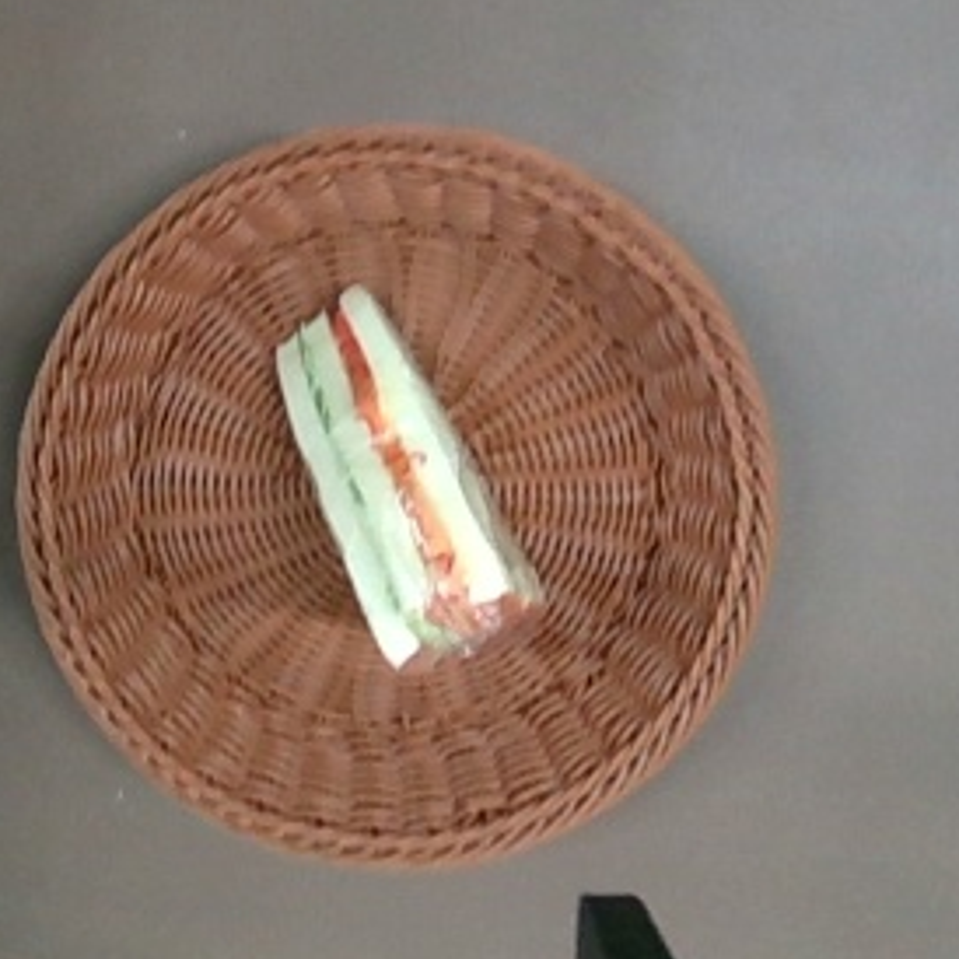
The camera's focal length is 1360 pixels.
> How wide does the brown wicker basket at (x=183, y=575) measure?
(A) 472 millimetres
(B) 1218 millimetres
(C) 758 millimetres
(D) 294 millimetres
(D) 294 millimetres
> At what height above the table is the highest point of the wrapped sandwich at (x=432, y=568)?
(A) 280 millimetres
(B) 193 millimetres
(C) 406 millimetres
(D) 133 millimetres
(D) 133 millimetres
